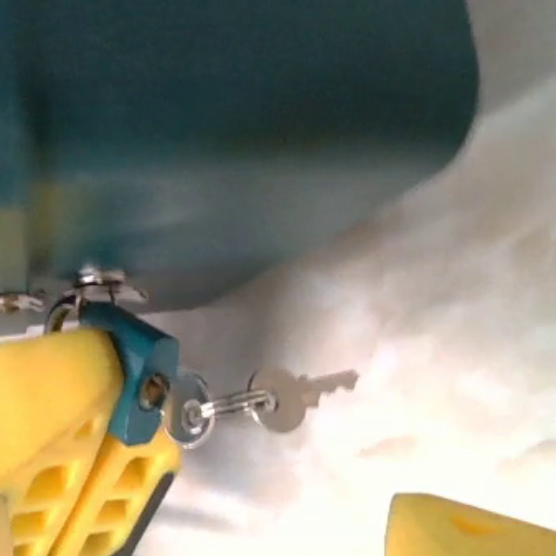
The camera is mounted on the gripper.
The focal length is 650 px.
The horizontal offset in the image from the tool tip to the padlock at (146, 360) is 0.4 inches left.
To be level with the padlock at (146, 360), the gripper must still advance 1.7 inches.
